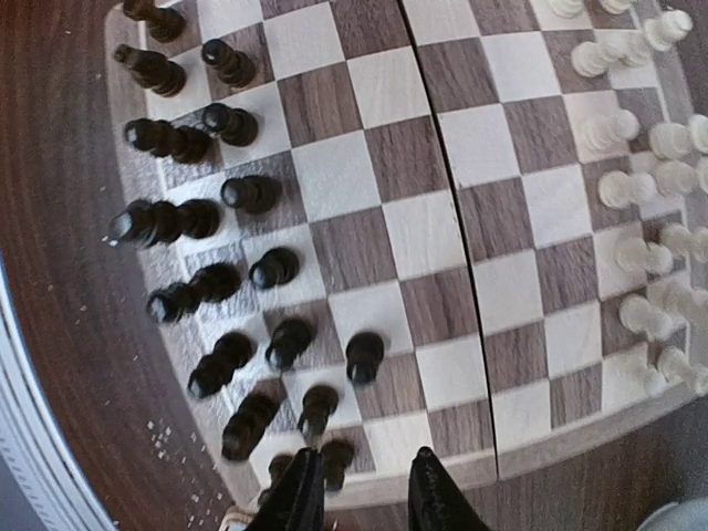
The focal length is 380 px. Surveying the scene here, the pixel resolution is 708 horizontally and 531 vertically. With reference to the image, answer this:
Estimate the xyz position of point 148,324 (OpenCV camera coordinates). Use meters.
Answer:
(-0.118, 0.035, 0.186)

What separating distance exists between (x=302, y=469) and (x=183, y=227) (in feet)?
0.304

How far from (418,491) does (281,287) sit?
0.098m

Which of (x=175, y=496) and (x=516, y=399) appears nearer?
(x=516, y=399)

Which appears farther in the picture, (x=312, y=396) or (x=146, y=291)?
(x=146, y=291)

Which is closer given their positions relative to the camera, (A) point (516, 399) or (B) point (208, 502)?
(A) point (516, 399)

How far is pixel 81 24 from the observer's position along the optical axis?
0.532ft

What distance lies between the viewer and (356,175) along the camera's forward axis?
5.66 inches

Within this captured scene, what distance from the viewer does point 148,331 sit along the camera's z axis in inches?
7.36

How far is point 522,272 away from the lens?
0.477ft

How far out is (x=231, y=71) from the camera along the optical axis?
0.129 m

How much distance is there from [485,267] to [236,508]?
20.8cm

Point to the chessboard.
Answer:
(412, 227)

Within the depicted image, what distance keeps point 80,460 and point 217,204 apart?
249 millimetres

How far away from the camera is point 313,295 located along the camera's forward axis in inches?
5.98

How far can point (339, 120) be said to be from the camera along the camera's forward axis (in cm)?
14.1

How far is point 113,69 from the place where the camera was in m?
0.143

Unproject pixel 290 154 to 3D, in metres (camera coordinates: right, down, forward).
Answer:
(-0.027, -0.043, 0.144)
